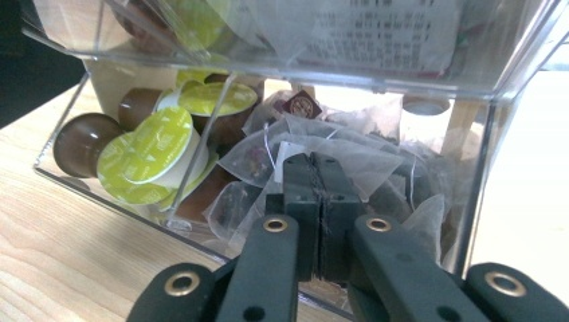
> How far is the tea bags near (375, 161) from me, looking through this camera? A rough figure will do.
153 mm
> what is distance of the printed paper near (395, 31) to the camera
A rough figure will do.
89 mm
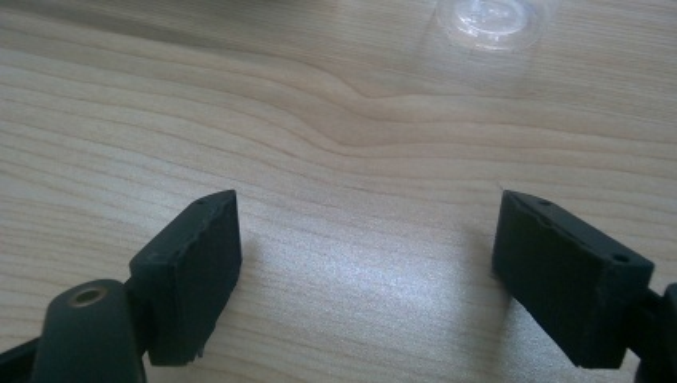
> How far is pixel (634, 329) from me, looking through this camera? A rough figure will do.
61 mm
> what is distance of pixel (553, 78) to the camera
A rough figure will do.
140 mm
